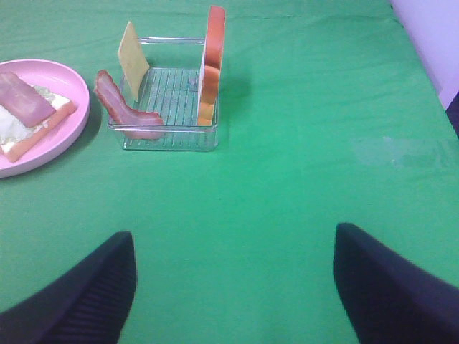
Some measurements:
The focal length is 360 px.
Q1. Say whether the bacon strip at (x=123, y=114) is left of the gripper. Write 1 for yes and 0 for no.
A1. 1

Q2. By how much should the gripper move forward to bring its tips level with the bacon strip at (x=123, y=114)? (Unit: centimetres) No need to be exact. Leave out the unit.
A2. 34

